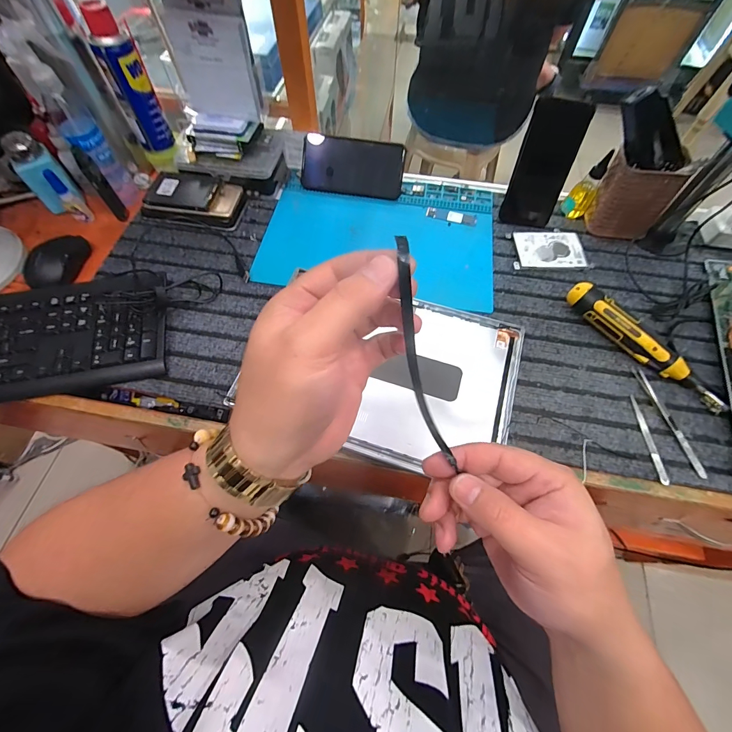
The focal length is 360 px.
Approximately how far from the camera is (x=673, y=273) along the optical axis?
1.688ft

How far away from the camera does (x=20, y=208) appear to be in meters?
0.59

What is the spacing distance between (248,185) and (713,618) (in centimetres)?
141.4

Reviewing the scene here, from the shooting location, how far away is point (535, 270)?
1.694 feet

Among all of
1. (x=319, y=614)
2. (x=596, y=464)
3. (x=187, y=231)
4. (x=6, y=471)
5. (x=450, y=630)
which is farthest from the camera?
(x=6, y=471)

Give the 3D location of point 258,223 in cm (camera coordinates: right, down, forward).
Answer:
(-17.0, -22.5, 56.4)

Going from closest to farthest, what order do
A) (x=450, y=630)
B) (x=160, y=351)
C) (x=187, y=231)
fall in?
1. (x=450, y=630)
2. (x=160, y=351)
3. (x=187, y=231)

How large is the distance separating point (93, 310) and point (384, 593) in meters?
0.49

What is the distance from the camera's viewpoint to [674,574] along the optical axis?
0.94m

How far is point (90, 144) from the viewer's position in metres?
0.49

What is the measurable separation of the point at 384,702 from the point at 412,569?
18.7cm

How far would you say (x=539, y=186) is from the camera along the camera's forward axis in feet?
1.70

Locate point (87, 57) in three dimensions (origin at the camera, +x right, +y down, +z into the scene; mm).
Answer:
(-368, -408, 471)

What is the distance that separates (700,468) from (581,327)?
200mm

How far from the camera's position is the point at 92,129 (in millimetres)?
495

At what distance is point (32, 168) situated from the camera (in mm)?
513

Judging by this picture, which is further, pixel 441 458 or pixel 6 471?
pixel 6 471

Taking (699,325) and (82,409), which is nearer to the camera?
(82,409)

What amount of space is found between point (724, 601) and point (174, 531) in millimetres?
1269

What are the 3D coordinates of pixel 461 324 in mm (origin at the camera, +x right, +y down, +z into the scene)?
(127, -56, 475)

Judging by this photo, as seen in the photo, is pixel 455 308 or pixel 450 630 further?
pixel 455 308

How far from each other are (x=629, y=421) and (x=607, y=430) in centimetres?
3.1

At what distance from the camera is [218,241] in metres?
0.54
